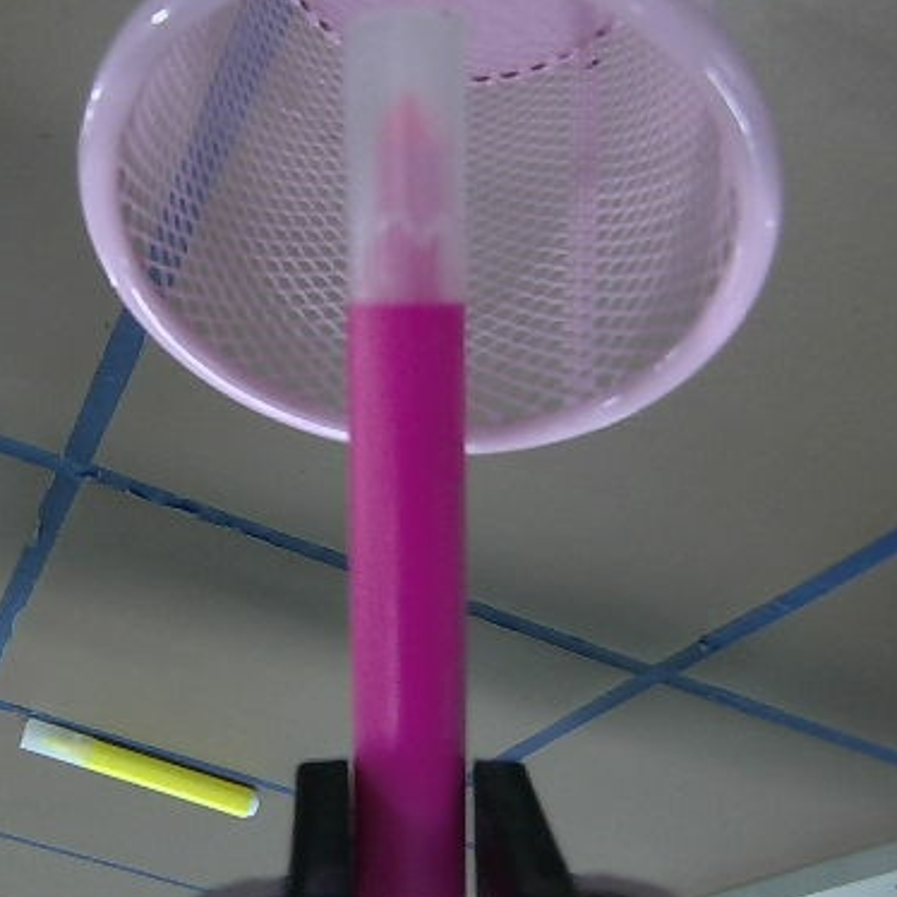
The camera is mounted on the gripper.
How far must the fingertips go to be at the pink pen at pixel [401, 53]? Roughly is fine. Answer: It's 11 centimeters.
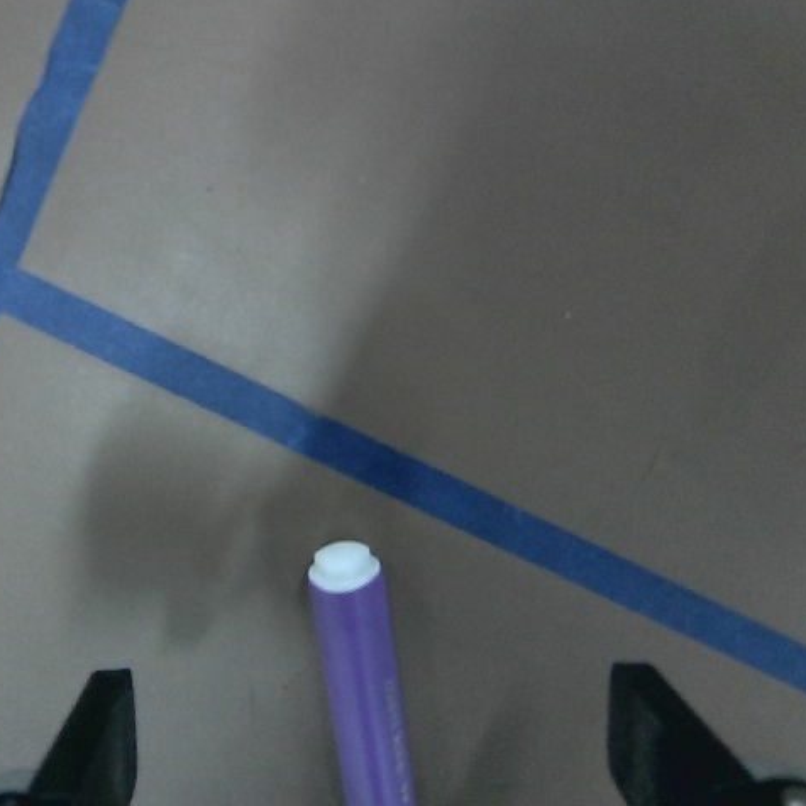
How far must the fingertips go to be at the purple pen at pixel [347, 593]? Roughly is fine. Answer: It's 2 centimeters.
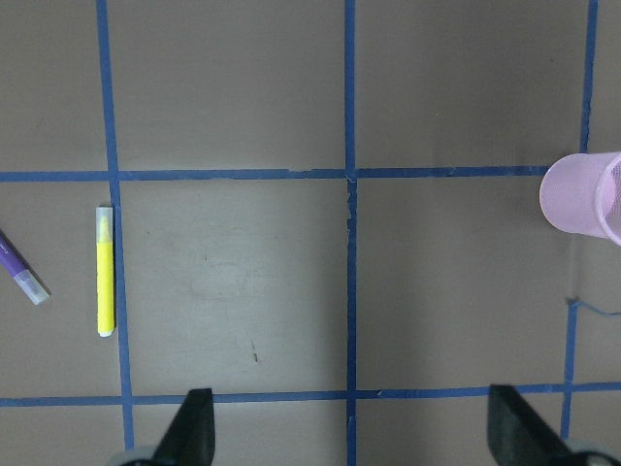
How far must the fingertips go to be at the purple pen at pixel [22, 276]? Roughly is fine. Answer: It's 43 centimeters.
